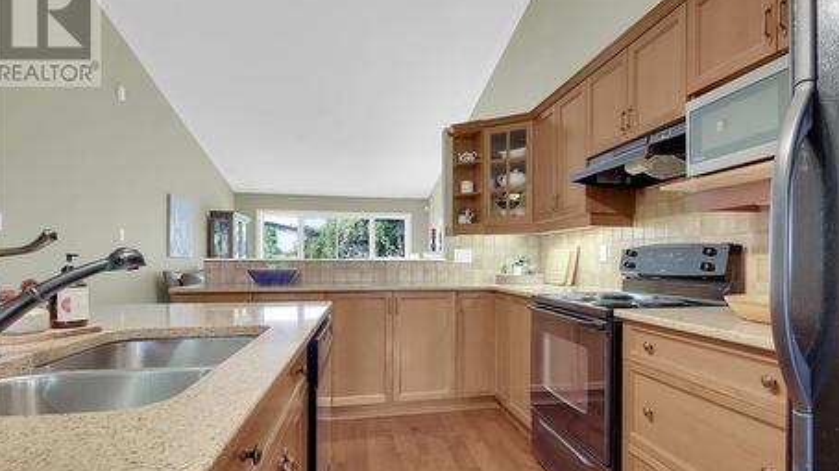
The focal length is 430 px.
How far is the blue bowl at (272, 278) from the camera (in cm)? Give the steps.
Edges: (249, 276), (298, 276)
True size ≈ 36.2 cm
Size in pixels = 298 - 249 = 49 px
Depth = focal length · true size / size in pixels = 430 · 36.2 / 49 = 317.7 cm
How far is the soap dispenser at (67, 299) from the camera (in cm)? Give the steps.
Edges: (67, 252), (69, 328)
True size ≈ 21.2 cm
Size in pixels = √((69 - 67)² + (328 - 252)²) = 76 px
Depth = focal length · true size / size in pixels = 430 · 21.2 / 76 = 119.9 cm
